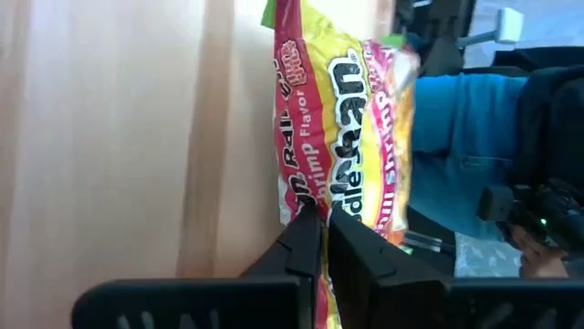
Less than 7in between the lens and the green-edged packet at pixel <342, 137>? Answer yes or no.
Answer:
yes
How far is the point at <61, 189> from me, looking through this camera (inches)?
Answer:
2.8in
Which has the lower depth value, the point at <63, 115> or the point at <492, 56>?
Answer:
the point at <63, 115>
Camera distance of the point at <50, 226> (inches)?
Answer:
2.8in
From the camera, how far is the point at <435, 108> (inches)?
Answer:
22.8in
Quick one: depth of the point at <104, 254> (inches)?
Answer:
3.1in
